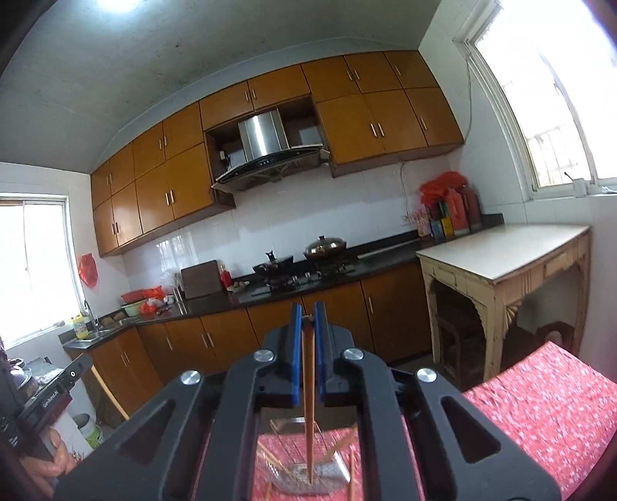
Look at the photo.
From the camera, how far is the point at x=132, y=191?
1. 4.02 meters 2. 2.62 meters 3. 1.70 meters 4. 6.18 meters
3
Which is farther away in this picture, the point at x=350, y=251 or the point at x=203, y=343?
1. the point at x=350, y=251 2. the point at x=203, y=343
1
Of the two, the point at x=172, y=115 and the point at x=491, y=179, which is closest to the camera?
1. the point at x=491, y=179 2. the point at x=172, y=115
1
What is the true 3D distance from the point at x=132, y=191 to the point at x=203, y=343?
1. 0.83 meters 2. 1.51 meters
2
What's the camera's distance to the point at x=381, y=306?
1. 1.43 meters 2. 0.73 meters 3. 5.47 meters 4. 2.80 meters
1
